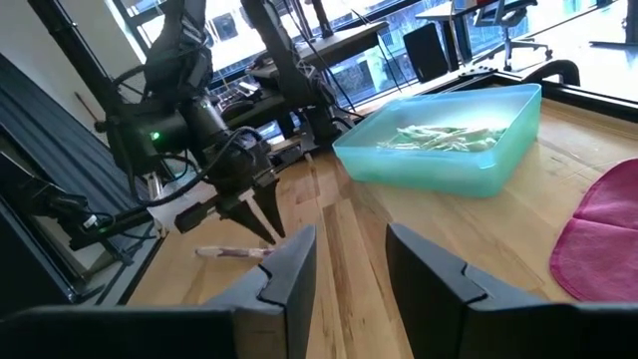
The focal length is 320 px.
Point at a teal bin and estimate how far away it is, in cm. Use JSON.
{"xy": [466, 174], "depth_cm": 37.3}
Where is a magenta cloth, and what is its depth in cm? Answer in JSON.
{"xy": [594, 254], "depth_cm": 26.7}
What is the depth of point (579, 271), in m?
0.260
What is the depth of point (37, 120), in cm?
235.3
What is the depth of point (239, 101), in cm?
111.9
